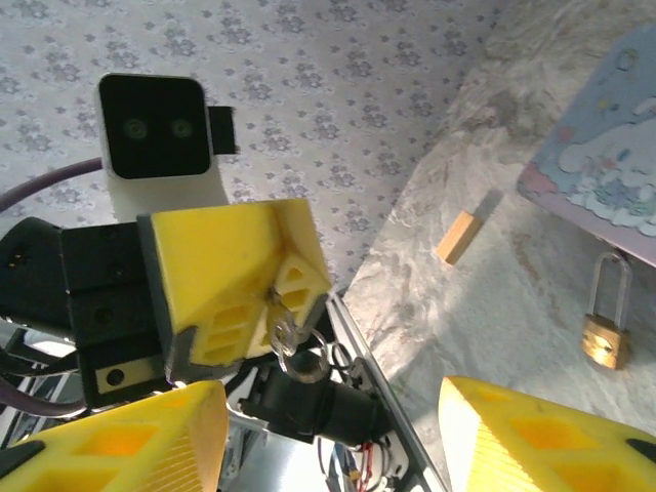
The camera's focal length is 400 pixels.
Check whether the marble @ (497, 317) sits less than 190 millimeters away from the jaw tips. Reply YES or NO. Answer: NO
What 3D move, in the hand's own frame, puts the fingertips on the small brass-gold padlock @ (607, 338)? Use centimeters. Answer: right: 17.4 centimeters, then down: 8.7 centimeters, then forward: 13.0 centimeters
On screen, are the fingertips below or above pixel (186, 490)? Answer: above
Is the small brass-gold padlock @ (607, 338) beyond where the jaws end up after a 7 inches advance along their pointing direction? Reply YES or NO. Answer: NO
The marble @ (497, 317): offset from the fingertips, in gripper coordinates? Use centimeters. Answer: right: 15.4 centimeters, then down: 14.3 centimeters, then forward: 23.4 centimeters
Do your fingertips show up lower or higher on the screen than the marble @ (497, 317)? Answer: lower
